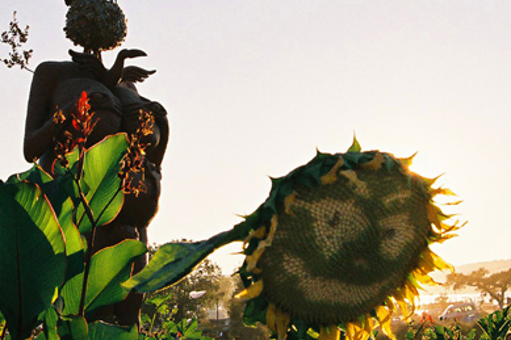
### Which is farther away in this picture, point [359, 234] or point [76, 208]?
Farther: point [76, 208]

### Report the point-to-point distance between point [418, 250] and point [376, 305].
approx 0.10 meters

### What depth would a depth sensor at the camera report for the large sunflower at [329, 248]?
Estimated at 1.21 meters.

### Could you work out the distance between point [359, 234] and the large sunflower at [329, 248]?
The distance is about 0.05 meters.

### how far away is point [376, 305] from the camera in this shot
Its depth is about 1.28 meters.

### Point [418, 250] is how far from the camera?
Roughly 1.28 meters from the viewpoint.

